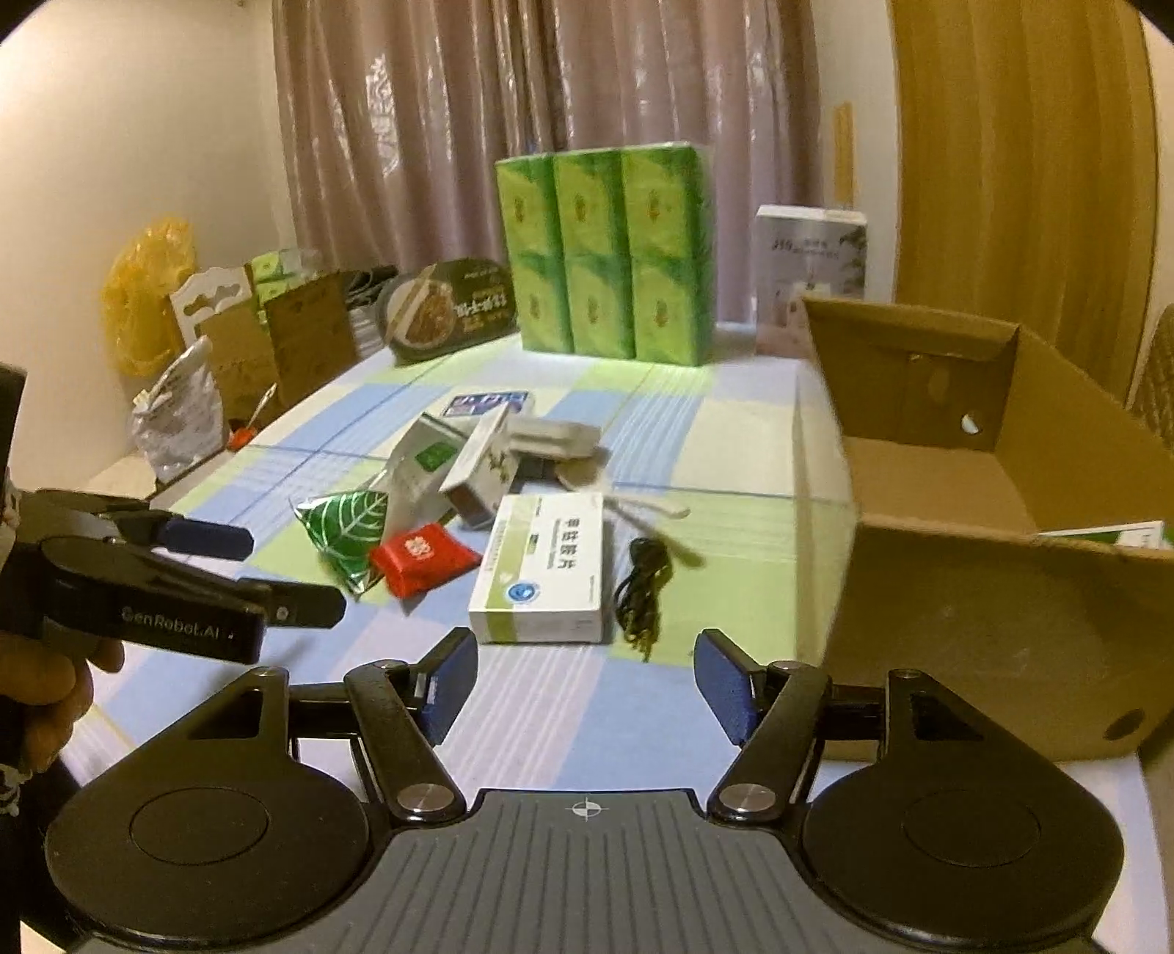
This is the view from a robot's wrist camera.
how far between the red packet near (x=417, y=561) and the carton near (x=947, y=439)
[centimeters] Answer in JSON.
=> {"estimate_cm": 45.3}
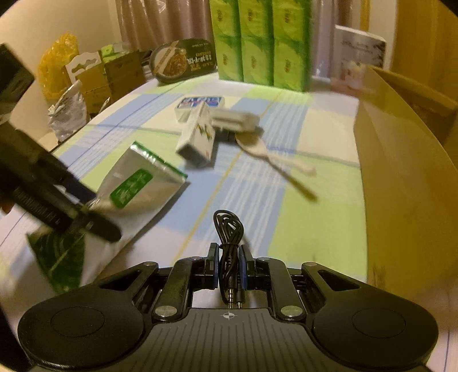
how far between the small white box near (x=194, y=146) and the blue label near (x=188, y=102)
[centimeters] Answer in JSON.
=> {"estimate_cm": 15.4}
